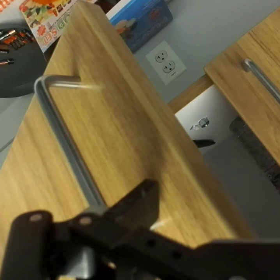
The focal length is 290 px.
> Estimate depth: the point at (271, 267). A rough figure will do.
approximately 8 cm
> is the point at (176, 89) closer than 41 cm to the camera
no
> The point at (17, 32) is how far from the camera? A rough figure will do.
approximately 76 cm
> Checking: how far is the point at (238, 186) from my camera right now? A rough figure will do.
approximately 53 cm
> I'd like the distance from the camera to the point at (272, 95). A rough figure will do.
approximately 26 cm
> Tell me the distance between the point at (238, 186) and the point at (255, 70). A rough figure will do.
approximately 31 cm
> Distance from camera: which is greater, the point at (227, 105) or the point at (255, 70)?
the point at (227, 105)
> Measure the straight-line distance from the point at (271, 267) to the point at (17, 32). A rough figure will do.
approximately 82 cm
